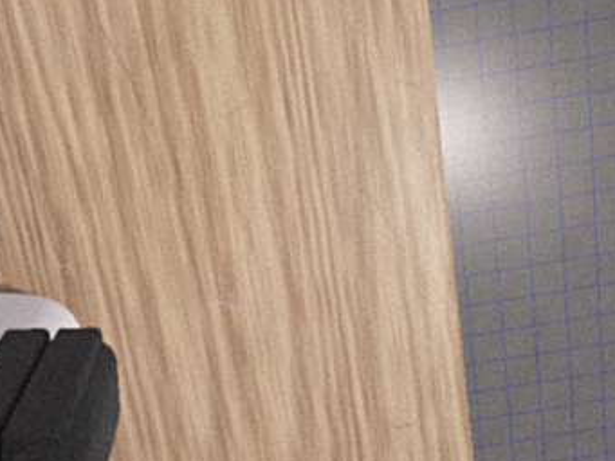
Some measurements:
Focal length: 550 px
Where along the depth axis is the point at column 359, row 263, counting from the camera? Close to 17.0 cm.
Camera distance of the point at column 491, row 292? 94.9 cm.
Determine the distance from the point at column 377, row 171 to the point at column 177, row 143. Approximately 5.7 cm.
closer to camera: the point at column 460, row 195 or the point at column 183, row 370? Closer: the point at column 183, row 370
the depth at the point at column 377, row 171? 16.2 cm or so.
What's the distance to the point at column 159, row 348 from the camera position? About 16.9 cm from the camera.
